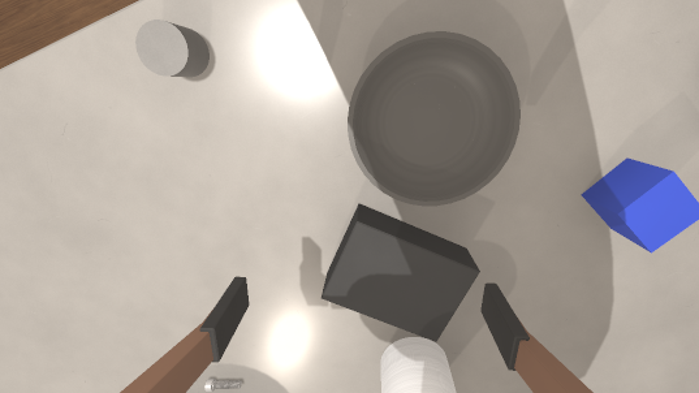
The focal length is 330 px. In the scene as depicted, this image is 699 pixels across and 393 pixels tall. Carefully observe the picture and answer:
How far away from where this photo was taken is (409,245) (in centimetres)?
19.3

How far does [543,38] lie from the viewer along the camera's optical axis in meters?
0.183

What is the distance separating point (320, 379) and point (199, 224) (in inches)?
6.07

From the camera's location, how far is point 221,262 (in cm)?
24.1

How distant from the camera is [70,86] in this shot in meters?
0.209

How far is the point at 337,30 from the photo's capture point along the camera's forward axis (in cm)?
18.9

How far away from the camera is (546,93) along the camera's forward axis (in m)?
0.192

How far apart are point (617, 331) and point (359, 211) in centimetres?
21.5

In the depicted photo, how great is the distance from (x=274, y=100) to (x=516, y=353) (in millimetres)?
177

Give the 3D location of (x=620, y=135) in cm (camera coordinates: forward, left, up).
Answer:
(19.6, -16.5, 3.7)

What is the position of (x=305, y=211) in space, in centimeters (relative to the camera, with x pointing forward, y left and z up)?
(22.5, 2.9, -1.0)

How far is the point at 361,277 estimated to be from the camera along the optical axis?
202mm

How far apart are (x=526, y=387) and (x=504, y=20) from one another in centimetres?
26.7

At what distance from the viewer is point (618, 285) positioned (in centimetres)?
22.8
